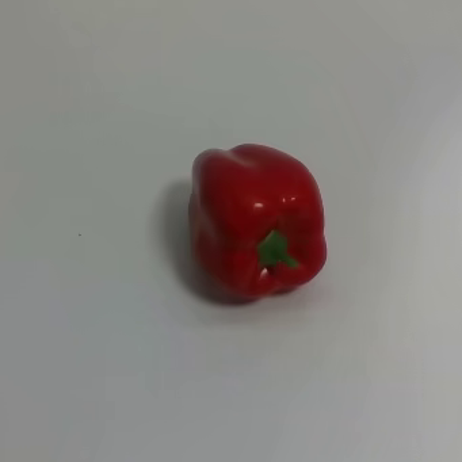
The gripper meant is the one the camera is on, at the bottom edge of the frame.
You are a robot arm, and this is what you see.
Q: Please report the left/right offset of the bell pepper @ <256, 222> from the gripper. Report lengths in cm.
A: It comes to 1.5cm right.
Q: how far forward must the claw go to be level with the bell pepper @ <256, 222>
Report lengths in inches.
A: About 11.2in, forward only.
